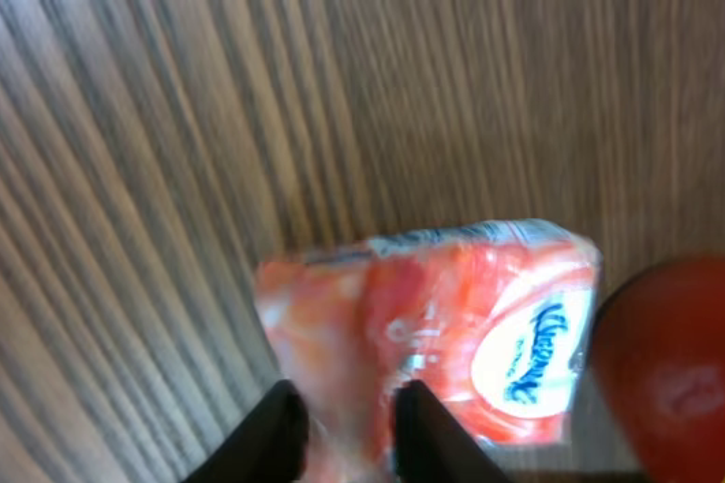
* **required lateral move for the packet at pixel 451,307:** right
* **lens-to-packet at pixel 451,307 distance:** 9.0 centimetres
